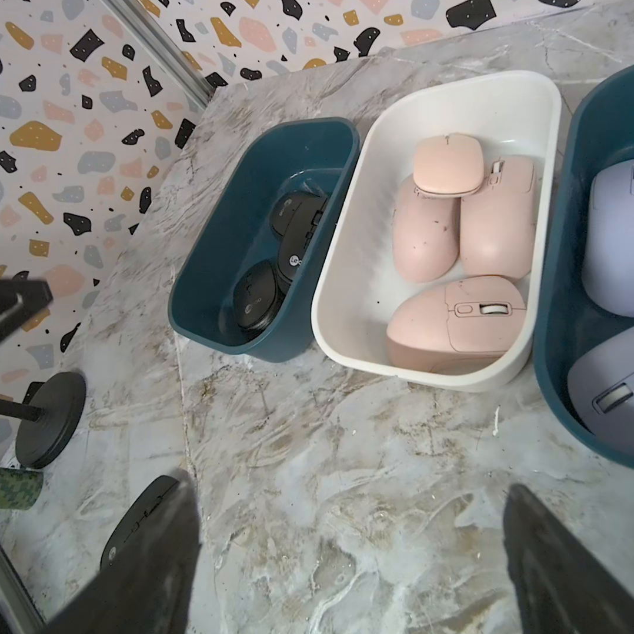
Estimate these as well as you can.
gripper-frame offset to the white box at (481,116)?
4.4in right, 2.1in up, 12.4in forward
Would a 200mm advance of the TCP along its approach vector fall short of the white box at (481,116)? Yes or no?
yes
